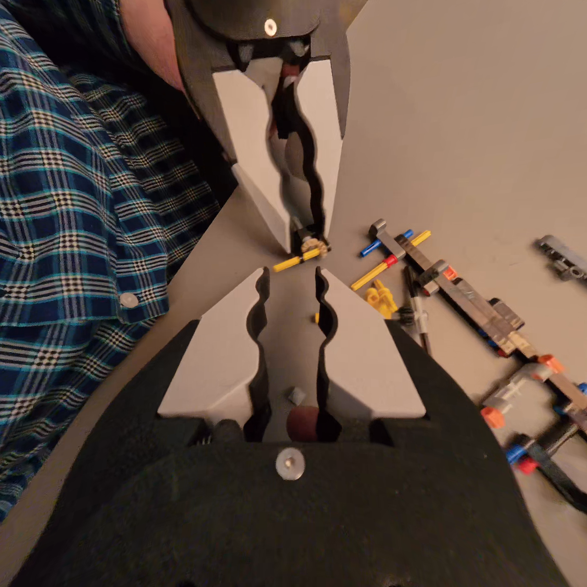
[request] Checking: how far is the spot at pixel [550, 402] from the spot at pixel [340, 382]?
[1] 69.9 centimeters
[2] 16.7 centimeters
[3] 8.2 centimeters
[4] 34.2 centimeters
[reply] [2]
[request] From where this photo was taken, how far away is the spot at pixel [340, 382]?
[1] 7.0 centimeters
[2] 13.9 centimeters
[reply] [1]
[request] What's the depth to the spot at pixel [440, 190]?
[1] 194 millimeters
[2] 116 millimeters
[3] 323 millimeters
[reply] [1]
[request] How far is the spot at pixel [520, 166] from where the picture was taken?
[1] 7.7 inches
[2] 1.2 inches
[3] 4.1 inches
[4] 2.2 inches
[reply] [1]
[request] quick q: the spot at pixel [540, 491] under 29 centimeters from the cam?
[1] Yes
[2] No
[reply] [1]
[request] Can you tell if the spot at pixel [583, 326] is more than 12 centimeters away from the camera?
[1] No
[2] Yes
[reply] [2]
